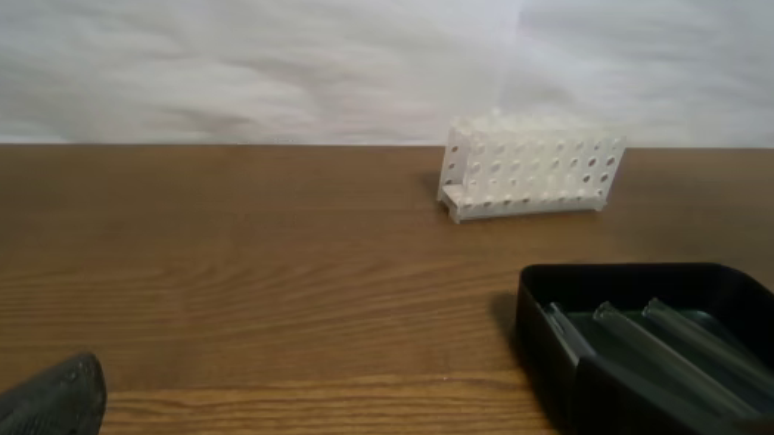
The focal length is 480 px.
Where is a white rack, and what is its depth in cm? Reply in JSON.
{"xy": [525, 167], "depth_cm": 46.6}
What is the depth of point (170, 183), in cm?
51.9
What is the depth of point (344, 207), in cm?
49.7
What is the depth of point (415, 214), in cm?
49.2
